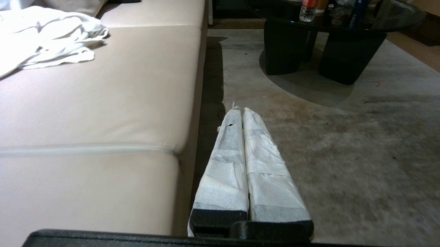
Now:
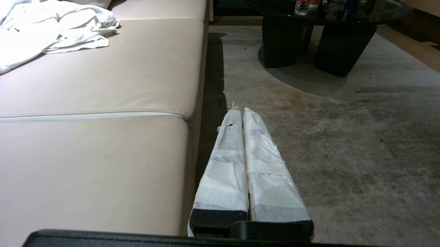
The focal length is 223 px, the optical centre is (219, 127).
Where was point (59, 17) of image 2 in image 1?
[40, 26]
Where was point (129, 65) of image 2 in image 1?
[115, 83]
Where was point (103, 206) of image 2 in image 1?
out of view
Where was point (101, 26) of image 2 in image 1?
[88, 35]
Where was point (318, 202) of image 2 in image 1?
[327, 232]
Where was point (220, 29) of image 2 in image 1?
[220, 32]
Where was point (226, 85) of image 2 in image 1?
[226, 95]
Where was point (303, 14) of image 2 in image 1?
[308, 21]
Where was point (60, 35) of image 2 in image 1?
[40, 47]
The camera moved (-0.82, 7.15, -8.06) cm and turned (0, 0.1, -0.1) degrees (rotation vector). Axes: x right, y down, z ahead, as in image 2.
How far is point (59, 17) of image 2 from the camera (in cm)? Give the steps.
Same point in image 1: (40, 26)
Lens distortion: small
Without the rotation = (40, 26) rotated by (0, -0.1, 0.1) degrees = (40, 26)
Disparity in x = 40 − 59 = -19 px
Pixels from centre = 40 − 219 = -179 px
Depth = (focal length × move right − pixels from centre × move ahead) ÷ disparity = (223 × (-0.82) − (-179) × (-8.06)) ÷ (-19) = (-182.86 − 1442.74) ÷ (-19) = -1625.6 ÷ (-19) = 85.6 cm
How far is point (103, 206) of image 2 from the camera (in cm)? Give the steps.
Same point in image 1: out of view, so can't triangulate
Depth ≈ 32.7 cm
